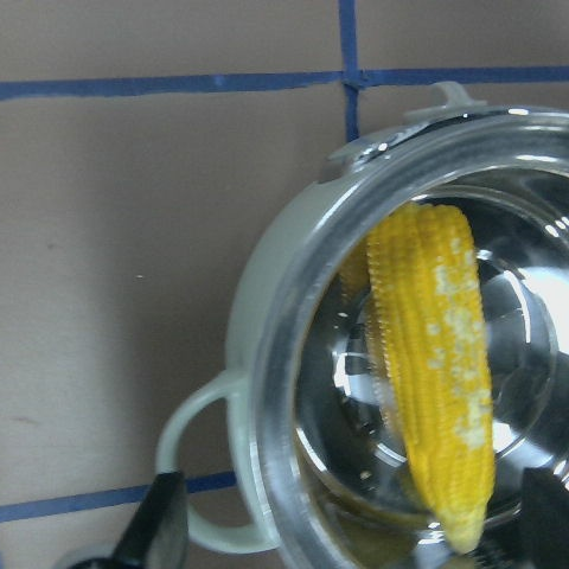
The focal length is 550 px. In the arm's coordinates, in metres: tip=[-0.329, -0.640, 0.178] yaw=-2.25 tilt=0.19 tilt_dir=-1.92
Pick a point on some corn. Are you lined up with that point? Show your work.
Corn: at (420, 249)
Where the gripper would land: (277, 364)
Error right in the image ≈ 0.058 m
Error up in the image ≈ 0.069 m
Image right, in the arm's axes = (cos(yaw), sin(yaw)) = (cos(-2.25), sin(-2.25)) = (-0.628, -0.778)
Image up, in the arm's axes = (-sin(yaw), cos(yaw)) = (0.778, -0.628)
Move = error right · image right + error up · image up = 0.058 · (-0.628, -0.778) + 0.069 · (0.778, -0.628) = (0.017, -0.088) m
Target = tip + move = (-0.329, -0.640) + (0.017, -0.088) = (-0.312, -0.728) m
Distance to move = √(0.017² + (-0.088)²) = 0.090 m
Lined up (within 0.02 m)? 0.090 ≥ 0.02, so no
